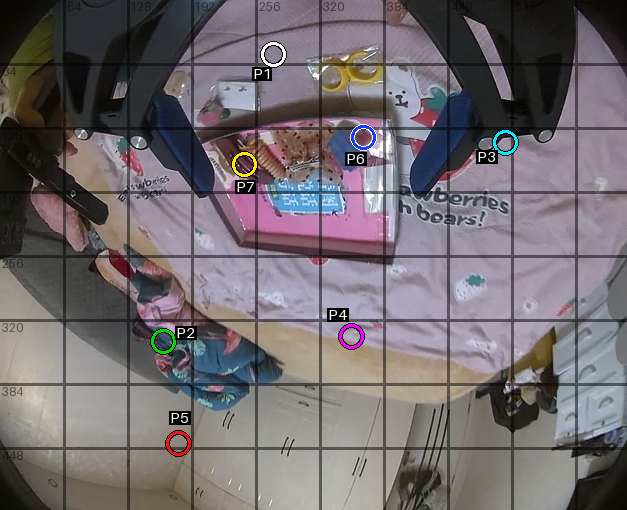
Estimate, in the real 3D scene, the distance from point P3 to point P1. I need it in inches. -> I get 11.1 in.
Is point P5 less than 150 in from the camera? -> yes
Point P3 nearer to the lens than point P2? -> yes
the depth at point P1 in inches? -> Approximately 7.9 in.
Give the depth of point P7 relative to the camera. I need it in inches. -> Roughly 12.6 in from the viewpoint.
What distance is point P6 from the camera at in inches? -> Maybe 10.2 in.
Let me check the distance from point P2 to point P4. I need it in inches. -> 46.3 in
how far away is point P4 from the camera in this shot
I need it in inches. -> 26.0 in.
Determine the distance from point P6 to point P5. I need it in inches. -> My estimate is 133.6 in.
